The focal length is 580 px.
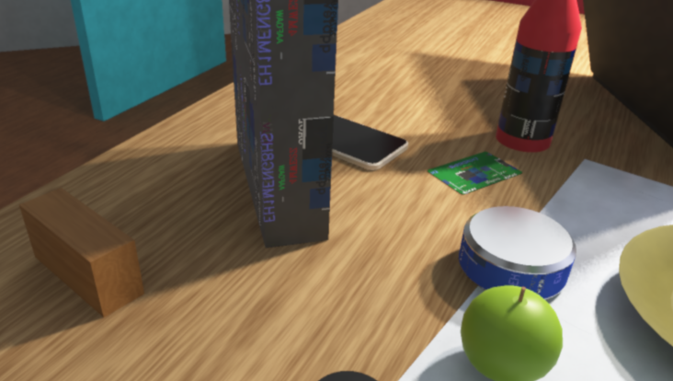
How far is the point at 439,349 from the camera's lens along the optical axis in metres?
0.40

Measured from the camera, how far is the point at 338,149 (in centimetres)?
62.0

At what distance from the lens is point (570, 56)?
0.60 m

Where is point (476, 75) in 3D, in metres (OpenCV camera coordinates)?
(0.201, -0.164, 0.843)

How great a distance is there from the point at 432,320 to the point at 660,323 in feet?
0.51

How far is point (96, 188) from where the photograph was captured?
0.55m

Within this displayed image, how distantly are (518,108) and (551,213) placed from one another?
139 mm

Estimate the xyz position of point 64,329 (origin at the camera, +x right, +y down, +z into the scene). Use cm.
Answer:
(-18.8, 9.6, 39.9)

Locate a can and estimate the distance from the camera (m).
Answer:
[517, 250], 0.436 m

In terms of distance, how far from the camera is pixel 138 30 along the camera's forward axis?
224.4cm

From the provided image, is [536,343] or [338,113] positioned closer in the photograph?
[536,343]

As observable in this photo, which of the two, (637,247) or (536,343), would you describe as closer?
(536,343)

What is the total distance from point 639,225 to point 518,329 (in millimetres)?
259

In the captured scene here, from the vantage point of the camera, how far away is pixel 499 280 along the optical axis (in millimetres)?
432

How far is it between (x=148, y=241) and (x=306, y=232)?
0.436 ft

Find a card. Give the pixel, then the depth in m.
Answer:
[474, 172], 0.605 m

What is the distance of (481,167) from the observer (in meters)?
0.61

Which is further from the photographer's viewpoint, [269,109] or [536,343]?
[269,109]

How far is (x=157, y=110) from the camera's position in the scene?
7.587 feet
